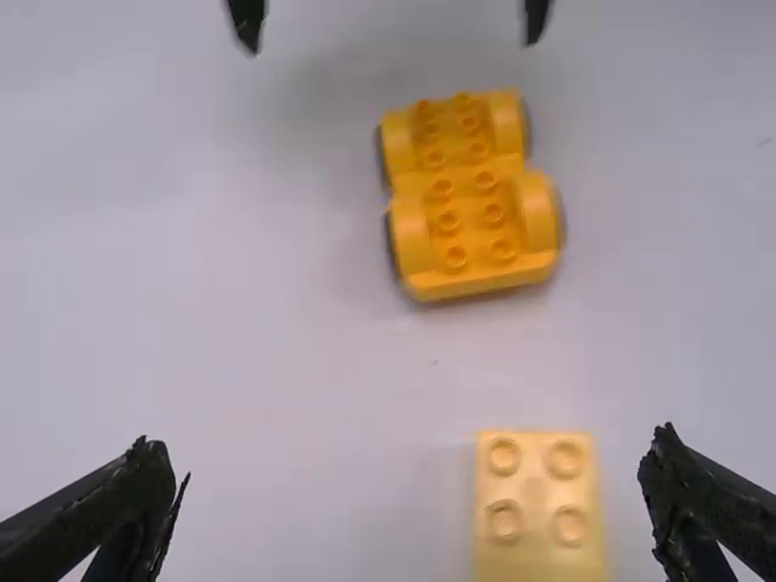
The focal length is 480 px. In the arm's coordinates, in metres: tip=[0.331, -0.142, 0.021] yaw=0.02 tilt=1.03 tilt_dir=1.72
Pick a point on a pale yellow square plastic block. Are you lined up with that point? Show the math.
Pale yellow square plastic block: at (537, 512)
Going straight down, the gripper lands at: (443, 509)
Offset right in the picture: about 0.027 m
Offset up in the picture: about -0.004 m
Picture right, in the arm's axes = (cos(yaw), sin(yaw)) = (cos(0.02), sin(0.02)) = (1.000, 0.020)
Picture up, in the arm's axes = (-sin(yaw), cos(yaw)) = (-0.020, 1.000)
Move = offset right * picture right + offset up * picture up = 0.027 * (1.000, 0.020) + (-0.004) * (-0.020, 1.000) = (0.027, -0.003) m
Target = tip + move = (0.331, -0.142) + (0.027, -0.003) = (0.358, -0.145) m
Distance to move = sqrt(0.027^2 + (-0.003)^2) = 0.027 m
Lined up (within 0.02 m)? 0.027 >= 0.02, so no
